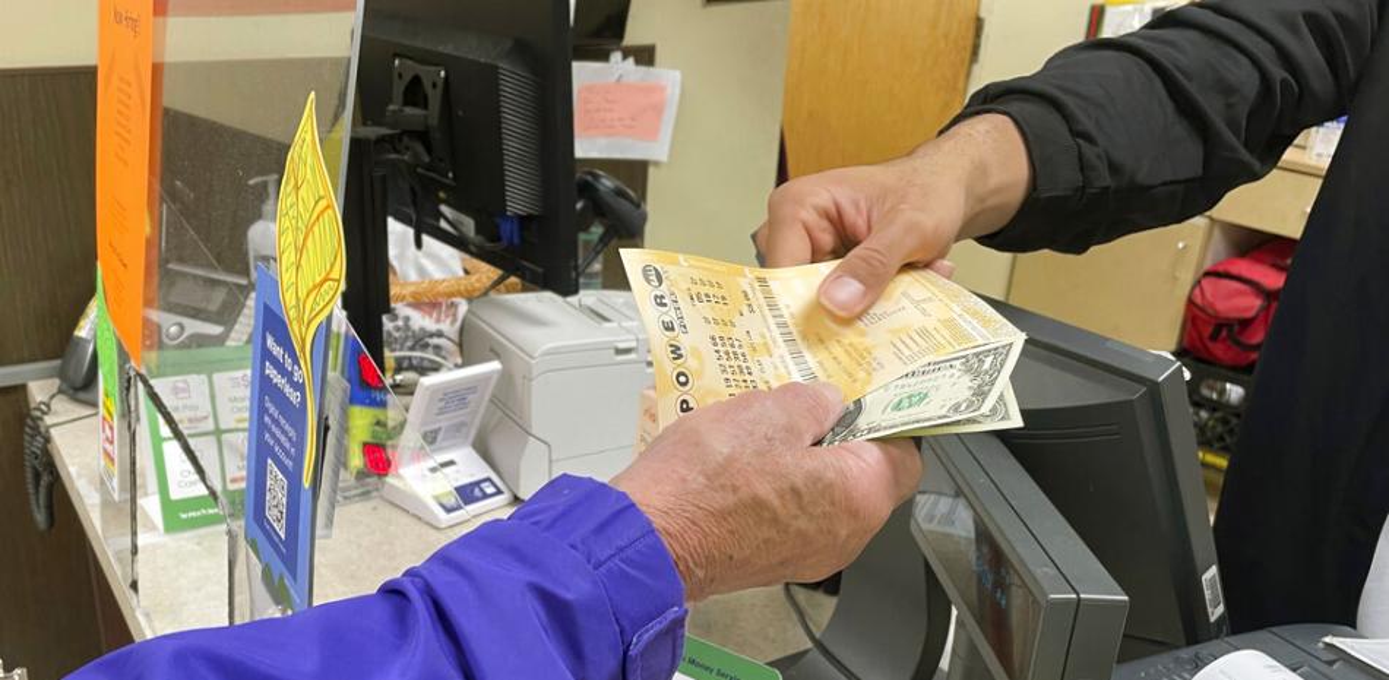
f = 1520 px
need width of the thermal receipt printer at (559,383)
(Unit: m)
0.18
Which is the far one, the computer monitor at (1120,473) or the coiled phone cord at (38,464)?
coiled phone cord
